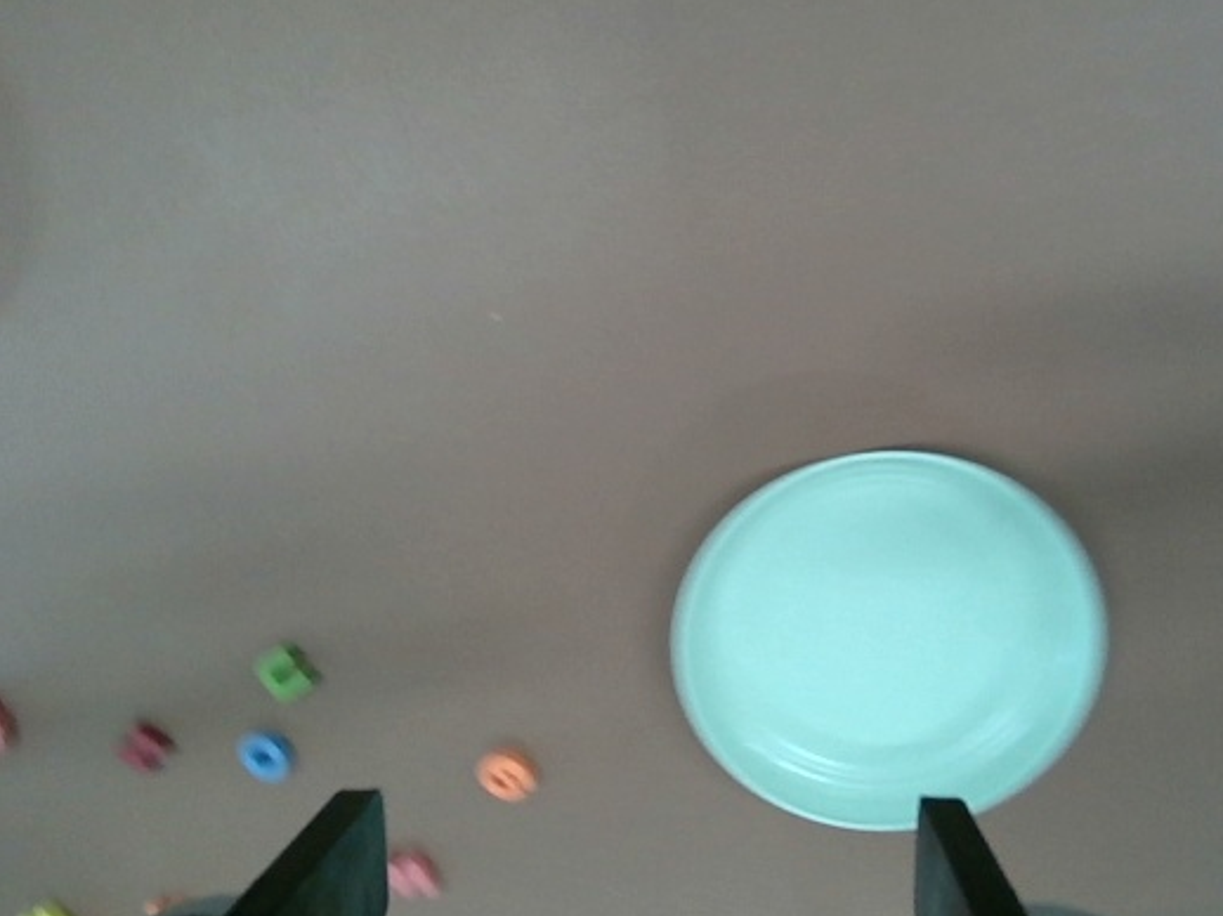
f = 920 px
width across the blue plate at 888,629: 20.0cm
